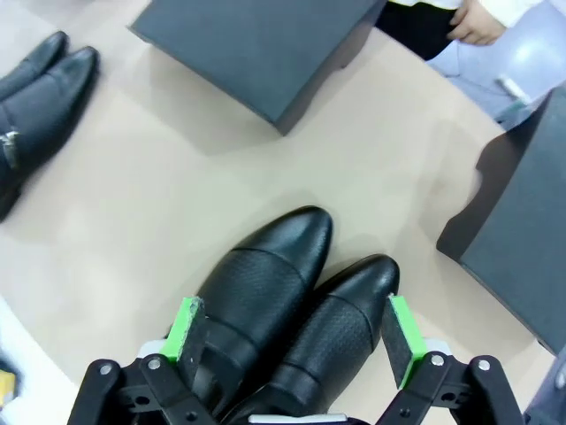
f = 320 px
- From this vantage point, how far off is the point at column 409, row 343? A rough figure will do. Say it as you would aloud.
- eleven centimetres
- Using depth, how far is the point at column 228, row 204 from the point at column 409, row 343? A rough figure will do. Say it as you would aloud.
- twenty-five centimetres
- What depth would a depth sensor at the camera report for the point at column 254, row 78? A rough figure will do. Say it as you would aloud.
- twenty-seven centimetres
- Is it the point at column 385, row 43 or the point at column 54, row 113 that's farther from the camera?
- the point at column 385, row 43
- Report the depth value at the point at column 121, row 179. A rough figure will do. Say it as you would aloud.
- thirty-two centimetres
